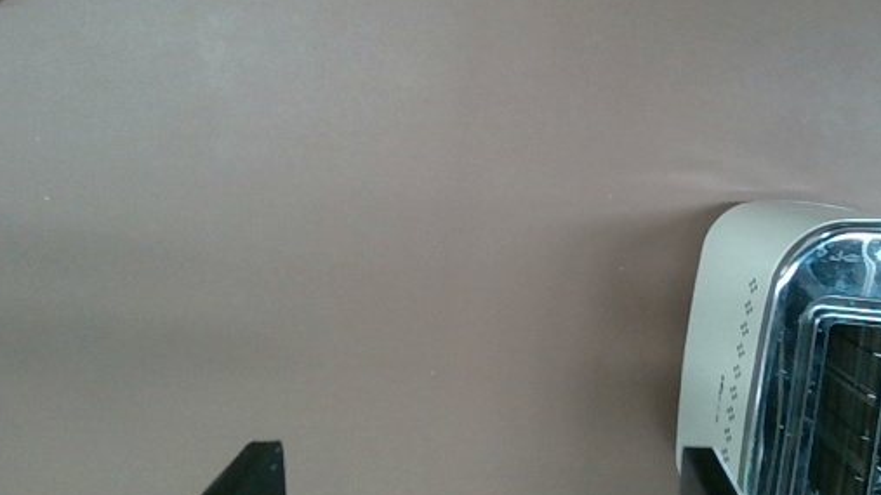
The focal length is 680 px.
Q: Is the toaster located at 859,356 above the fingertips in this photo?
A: yes
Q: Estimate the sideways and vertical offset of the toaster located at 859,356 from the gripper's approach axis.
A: right by 20.2 centimetres, down by 4.7 centimetres
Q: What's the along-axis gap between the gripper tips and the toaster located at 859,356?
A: 21.8 centimetres
